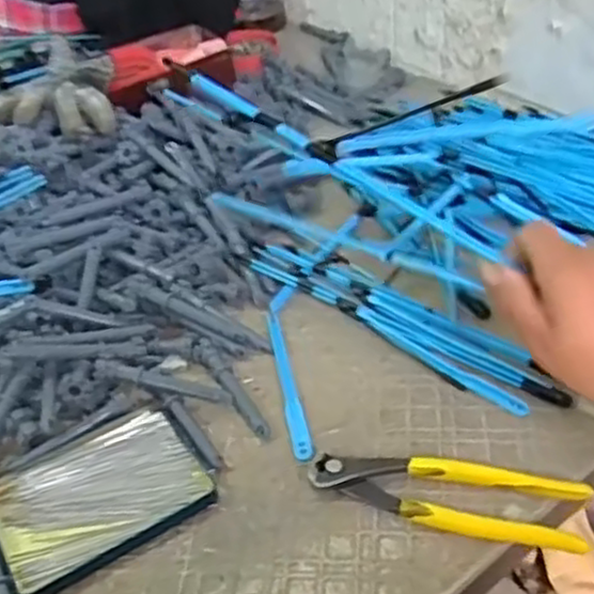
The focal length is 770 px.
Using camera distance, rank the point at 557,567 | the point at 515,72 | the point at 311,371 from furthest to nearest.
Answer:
1. the point at 557,567
2. the point at 515,72
3. the point at 311,371

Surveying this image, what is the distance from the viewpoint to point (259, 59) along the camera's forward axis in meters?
0.959

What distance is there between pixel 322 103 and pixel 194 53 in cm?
14.5

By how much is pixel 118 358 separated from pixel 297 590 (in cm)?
21.1

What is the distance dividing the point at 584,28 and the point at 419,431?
1.426ft

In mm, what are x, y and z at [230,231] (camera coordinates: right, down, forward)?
(-57, -56, 668)

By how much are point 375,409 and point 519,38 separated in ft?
1.473

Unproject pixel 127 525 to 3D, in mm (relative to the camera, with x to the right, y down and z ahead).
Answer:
(-106, 142, 475)

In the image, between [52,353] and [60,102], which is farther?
[60,102]

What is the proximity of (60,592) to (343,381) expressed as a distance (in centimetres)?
23.0

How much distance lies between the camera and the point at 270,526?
464 mm

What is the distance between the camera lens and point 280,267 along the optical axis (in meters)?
0.637

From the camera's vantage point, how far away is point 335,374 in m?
0.555

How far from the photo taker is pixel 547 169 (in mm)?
655

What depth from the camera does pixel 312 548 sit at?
0.447m

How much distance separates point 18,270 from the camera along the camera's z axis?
60.0 centimetres

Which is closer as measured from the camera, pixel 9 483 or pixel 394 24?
pixel 9 483

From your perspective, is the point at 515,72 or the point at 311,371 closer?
the point at 311,371

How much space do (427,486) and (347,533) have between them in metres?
0.058

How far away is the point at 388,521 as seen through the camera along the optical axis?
454 mm

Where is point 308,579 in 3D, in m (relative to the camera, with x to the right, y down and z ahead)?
(0.006, 0.162, 0.432)

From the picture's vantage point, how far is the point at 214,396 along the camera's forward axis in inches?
21.00

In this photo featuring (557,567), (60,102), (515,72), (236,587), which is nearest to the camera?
(236,587)
